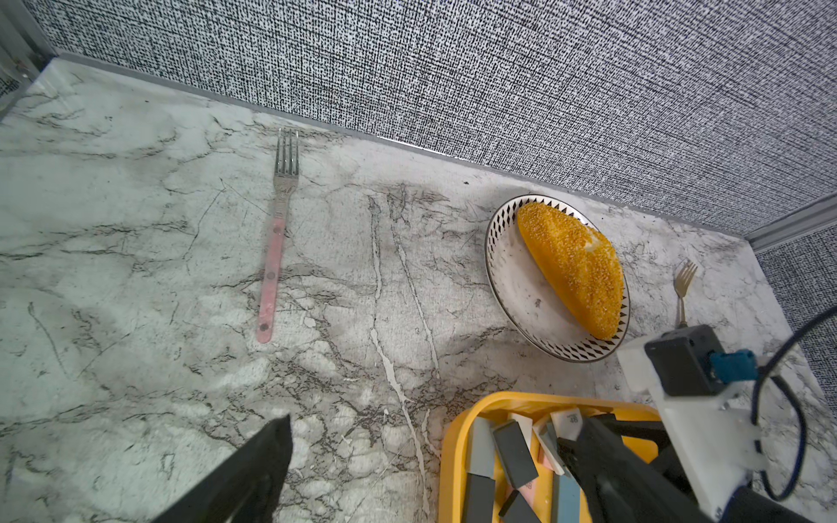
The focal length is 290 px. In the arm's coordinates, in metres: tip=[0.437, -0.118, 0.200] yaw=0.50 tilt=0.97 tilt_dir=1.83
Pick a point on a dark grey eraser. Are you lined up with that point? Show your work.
Dark grey eraser: pixel (515, 458)
Going straight down, the gripper lands at: (357, 426)
Offset right in the image ≈ 0.133 m
Offset up in the image ≈ -0.023 m
Image right, in the arm's axes = (cos(yaw), sin(yaw)) = (cos(0.50), sin(0.50)) = (0.878, 0.479)
Image up, in the arm's axes = (-sin(yaw), cos(yaw)) = (-0.479, 0.878)
Move = offset right × image right + offset up × image up = 0.133 × (0.878, 0.479) + (-0.023) × (-0.479, 0.878) = (0.128, 0.044) m
Goal = tip + move = (0.437, -0.118) + (0.128, 0.044) = (0.565, -0.074) m
Length of the move = √(0.128² + 0.044²) = 0.135 m
Lined up (within 0.02 m)? 0.135 ≥ 0.02, so no
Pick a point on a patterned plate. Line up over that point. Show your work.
Patterned plate: pixel (542, 318)
Going straight down, the gripper lands at: (357, 426)
Offset right in the image ≈ 0.201 m
Offset up in the image ≈ 0.105 m
Image right, in the arm's axes = (cos(yaw), sin(yaw)) = (cos(0.50), sin(0.50)) = (0.878, 0.479)
Image up, in the arm's axes = (-sin(yaw), cos(yaw)) = (-0.479, 0.878)
Move = offset right × image right + offset up × image up = 0.201 × (0.878, 0.479) + 0.105 × (-0.479, 0.878) = (0.126, 0.188) m
Goal = tip + move = (0.437, -0.118) + (0.126, 0.188) = (0.563, 0.070) m
Length of the move = √(0.126² + 0.188²) = 0.226 m
Lined up already (within 0.02 m)? 0.226 ≥ 0.02, so no
